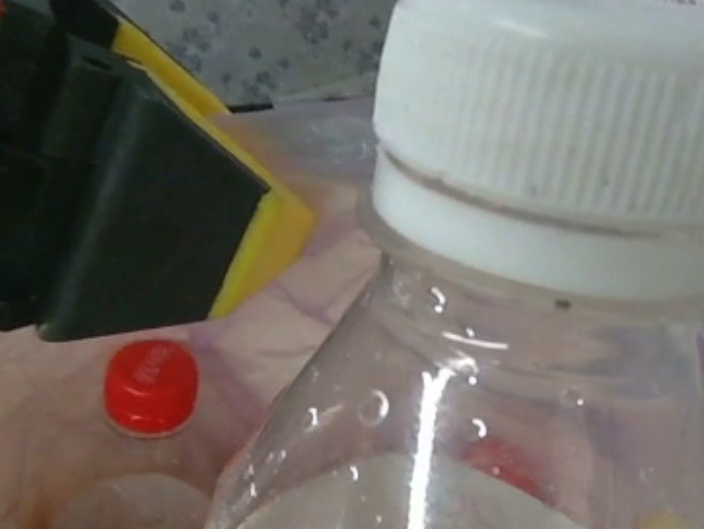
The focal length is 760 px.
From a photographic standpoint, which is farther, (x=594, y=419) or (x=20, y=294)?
(x=20, y=294)

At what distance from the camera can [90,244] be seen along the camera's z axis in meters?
0.162

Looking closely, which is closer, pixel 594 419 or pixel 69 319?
pixel 594 419

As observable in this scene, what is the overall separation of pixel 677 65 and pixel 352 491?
0.043 metres

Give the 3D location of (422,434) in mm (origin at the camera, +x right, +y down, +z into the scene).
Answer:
(6, 14, 64)

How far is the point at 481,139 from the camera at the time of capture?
6.2 centimetres

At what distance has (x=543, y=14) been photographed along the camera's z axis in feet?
0.197

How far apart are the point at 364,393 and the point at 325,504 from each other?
1.0 cm

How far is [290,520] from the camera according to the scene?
0.065 m

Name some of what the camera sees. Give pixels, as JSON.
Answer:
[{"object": "clear white-capped bottle", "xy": [529, 397]}]

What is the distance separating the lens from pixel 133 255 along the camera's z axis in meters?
0.167

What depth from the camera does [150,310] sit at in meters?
0.175

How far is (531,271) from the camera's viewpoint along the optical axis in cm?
6.3

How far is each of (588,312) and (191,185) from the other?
116 mm

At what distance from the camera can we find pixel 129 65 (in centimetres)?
16.3

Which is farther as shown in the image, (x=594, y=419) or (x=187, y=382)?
(x=187, y=382)

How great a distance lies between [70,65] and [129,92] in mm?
11

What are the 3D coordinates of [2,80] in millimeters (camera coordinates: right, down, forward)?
(-64, -34, 148)
